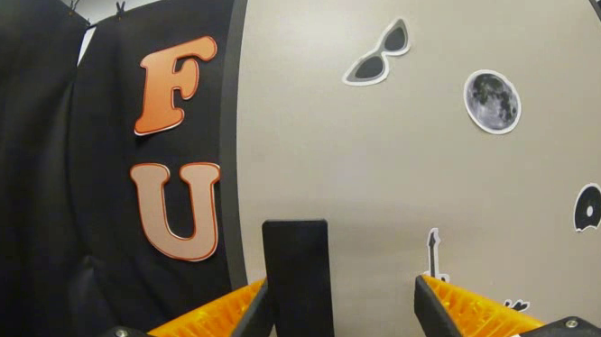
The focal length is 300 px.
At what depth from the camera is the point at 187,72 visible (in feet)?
2.393

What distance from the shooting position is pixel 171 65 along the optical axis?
74.1 centimetres

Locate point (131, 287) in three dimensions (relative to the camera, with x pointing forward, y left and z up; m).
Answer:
(0.734, 0.538, -0.418)

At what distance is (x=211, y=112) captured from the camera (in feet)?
2.328

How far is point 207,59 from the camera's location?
722 mm

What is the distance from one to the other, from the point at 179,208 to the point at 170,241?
4.37 inches

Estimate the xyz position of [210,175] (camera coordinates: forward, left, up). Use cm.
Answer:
(70.4, 22.1, -2.0)

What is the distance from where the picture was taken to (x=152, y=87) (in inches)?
29.48

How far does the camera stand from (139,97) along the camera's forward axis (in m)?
0.755

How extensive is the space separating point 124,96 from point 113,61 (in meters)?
0.179

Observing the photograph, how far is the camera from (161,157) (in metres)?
0.735

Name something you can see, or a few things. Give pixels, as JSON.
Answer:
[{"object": "shoe cabinet door", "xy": [428, 184]}, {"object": "black upright handle", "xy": [300, 305]}]

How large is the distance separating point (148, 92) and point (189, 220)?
426 mm

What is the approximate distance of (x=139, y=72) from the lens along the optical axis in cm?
76.1

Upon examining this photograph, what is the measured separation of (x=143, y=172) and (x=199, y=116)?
244 millimetres
